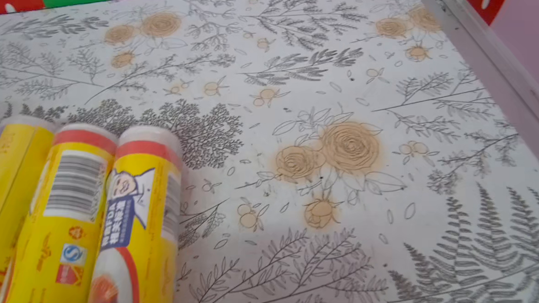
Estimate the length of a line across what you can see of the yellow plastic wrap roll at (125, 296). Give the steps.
True size: about 3.6 cm
Endpoints: (90, 295), (172, 299)
Size in the image = sqrt((172 - 90)^2 + (299 - 295)^2) = 82 px
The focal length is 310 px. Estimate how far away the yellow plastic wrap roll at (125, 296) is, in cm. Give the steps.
Distance from the camera = focal length * true size / size in the image = 310 * 3.6 / 82 = 13.6 cm
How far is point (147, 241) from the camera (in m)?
0.15
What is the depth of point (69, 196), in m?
0.17
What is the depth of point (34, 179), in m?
0.18
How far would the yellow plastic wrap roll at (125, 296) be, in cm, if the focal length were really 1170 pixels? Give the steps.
Distance from the camera = focal length * true size / size in the image = 1170 * 3.6 / 82 = 51.4 cm
